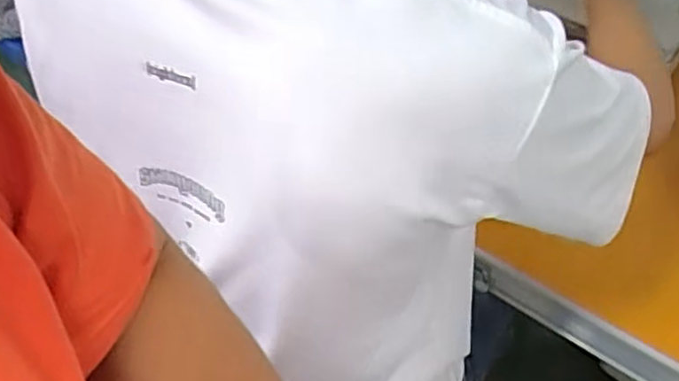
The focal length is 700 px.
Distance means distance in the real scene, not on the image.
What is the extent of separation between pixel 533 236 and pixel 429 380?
21.7 cm

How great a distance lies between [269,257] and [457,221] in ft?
0.417

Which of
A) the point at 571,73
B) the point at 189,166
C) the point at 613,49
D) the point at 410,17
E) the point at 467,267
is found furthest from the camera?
the point at 613,49

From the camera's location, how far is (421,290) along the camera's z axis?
0.548m

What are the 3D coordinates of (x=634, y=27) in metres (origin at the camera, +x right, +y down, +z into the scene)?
(0.324, -0.179, 0.759)

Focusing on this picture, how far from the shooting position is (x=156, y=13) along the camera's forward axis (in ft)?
1.458

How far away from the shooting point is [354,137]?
0.414 metres

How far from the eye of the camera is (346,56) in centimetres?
39.8

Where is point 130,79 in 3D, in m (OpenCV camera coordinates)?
(-0.139, -0.074, 0.470)

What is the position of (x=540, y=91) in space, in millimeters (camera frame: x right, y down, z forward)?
(118, -58, 408)

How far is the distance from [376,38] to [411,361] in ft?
1.074

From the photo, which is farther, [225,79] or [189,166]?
[189,166]

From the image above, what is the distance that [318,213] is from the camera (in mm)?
439

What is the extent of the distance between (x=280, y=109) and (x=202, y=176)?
8.4cm

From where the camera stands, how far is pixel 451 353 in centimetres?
64.7

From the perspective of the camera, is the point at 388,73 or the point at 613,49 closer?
the point at 388,73

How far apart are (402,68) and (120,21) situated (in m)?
0.200

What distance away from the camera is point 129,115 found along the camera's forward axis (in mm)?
481

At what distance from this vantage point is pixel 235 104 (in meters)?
0.430

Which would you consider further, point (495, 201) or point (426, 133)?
point (495, 201)

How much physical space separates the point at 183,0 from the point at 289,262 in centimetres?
18.0

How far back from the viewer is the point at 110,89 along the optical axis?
19.06 inches

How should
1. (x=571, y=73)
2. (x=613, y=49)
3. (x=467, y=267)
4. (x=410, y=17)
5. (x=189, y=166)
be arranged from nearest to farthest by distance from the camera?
(x=410, y=17)
(x=571, y=73)
(x=189, y=166)
(x=467, y=267)
(x=613, y=49)
